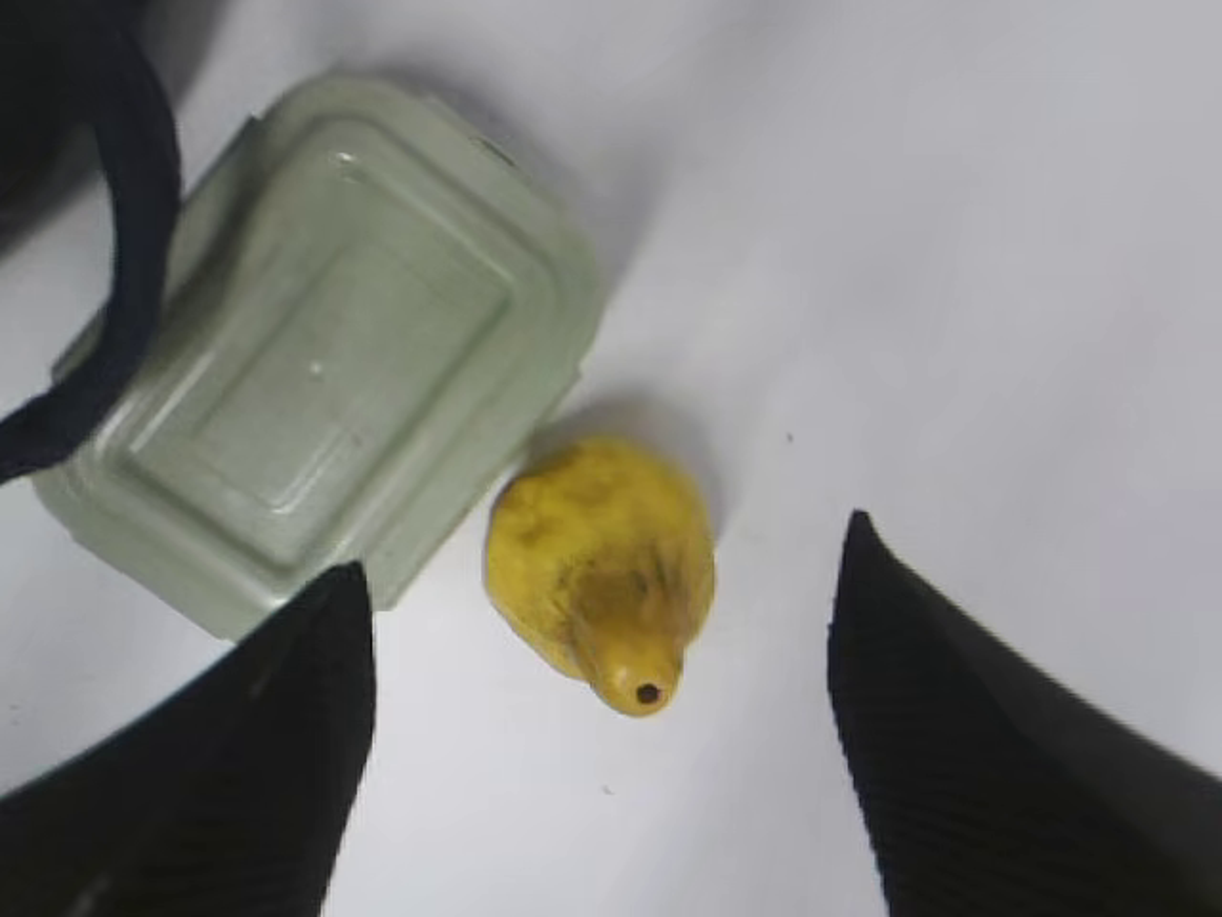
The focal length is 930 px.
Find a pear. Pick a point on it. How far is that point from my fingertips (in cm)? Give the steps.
Where the fingertips would meet: pixel (606, 620), depth: about 12.1 cm
Pear: pixel (606, 568), depth: about 24.5 cm
Forward = object depth - fingertip depth = 24.5 - 12.1 = 12.4 cm
Right of the fingertips: about -0.1 cm
Down from the fingertips: about 1.2 cm
Total distance = sqrt(forward^2 + right^2 + down^2) = sqrt(12.4^2 + (-0.1)^2 + 1.2^2) = 12.5 cm
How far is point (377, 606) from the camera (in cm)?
25.1
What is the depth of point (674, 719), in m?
0.320
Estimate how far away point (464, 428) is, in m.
0.244
